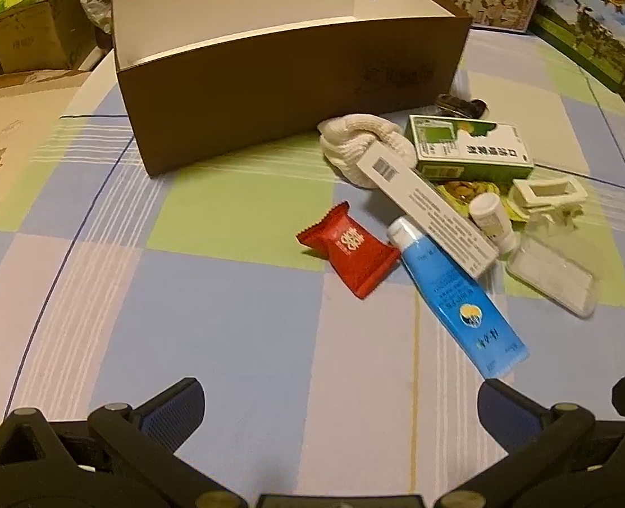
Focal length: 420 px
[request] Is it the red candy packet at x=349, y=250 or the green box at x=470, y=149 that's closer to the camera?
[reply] red candy packet
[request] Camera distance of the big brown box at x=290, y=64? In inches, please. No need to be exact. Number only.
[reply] 13
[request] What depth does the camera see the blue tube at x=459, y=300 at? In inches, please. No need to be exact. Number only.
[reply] 12
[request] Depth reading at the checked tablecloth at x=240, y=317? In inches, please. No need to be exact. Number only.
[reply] 12
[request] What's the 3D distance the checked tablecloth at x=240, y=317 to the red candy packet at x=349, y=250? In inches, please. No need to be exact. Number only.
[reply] 4
